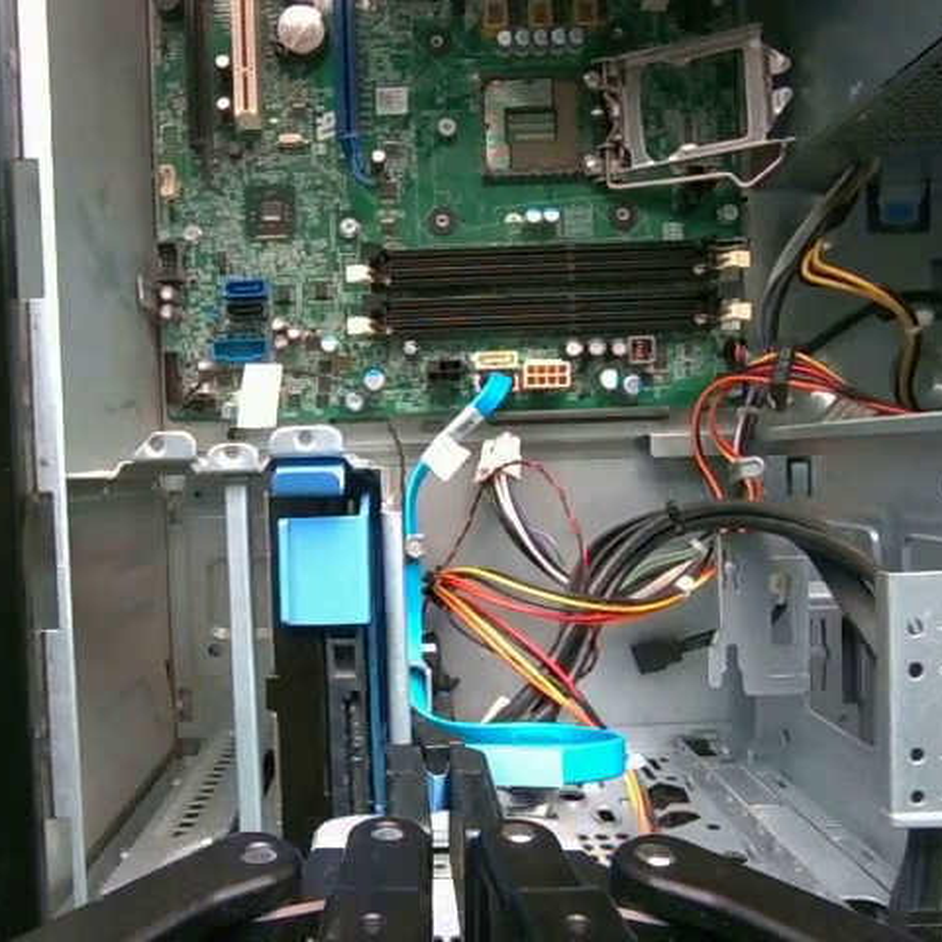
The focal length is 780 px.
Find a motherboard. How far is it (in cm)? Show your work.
Pixel: (407, 216)
Opposite edges: (157, 209), (742, 209)
Size in the image = 742 − 157 = 585 px
True size ≈ 24.5 cm
Distance from the camera = focal length × true size / size in the image = 780 × 24.5 / 585 = 32.7 cm
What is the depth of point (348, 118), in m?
0.319
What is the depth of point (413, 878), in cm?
9.8
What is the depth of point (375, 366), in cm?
32.5
